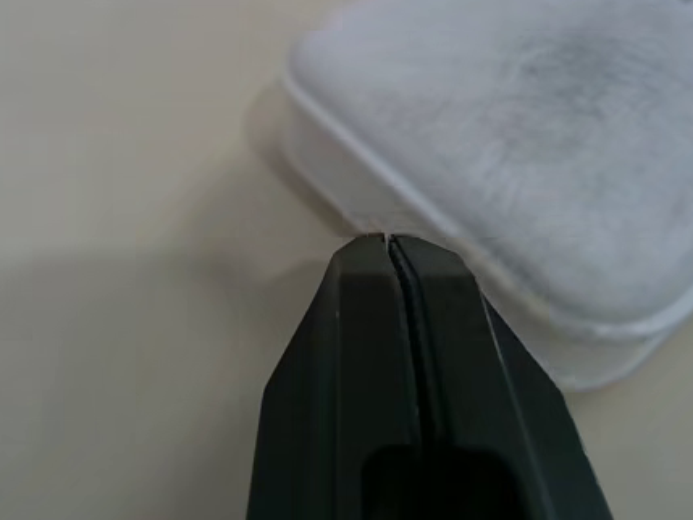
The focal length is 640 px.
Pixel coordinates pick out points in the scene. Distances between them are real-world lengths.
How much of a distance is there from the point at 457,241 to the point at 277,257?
42mm

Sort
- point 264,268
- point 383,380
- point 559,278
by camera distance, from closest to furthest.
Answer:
point 383,380 < point 559,278 < point 264,268

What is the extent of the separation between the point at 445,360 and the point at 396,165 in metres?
0.045

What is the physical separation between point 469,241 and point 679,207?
0.103ft

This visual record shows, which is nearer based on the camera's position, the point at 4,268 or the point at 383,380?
the point at 383,380

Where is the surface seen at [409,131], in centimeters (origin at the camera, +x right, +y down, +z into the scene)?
(1.0, -2.1, 10.3)

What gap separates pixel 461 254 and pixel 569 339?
0.019 m

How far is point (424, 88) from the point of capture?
10.8 cm

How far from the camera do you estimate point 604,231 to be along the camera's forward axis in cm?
9.2

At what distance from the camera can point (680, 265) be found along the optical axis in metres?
0.090

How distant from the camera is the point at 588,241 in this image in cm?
9.1

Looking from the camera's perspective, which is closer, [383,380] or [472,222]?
[383,380]

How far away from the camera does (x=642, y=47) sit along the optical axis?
0.365 feet

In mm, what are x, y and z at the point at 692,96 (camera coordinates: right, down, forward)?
(58, -28, 105)

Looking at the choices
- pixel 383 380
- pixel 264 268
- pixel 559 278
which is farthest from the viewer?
pixel 264 268

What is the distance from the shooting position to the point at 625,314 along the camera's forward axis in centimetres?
8.7

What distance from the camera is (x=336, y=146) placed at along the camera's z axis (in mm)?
109

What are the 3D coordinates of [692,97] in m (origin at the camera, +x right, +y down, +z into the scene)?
(0.058, -0.027, 0.105)

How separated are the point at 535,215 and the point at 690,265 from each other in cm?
2.2

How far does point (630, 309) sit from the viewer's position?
87 mm

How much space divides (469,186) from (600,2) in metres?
0.054

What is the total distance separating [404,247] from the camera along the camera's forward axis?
0.081m
